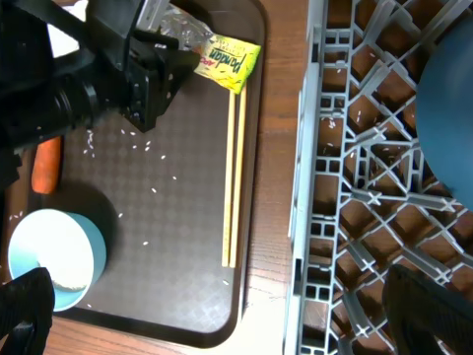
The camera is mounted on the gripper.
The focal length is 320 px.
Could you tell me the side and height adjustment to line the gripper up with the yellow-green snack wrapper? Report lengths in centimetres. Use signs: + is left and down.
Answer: (-0.7, -4.6)
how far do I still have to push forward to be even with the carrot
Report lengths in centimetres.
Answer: 29.2
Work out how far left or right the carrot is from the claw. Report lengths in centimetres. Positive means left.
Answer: 22.4
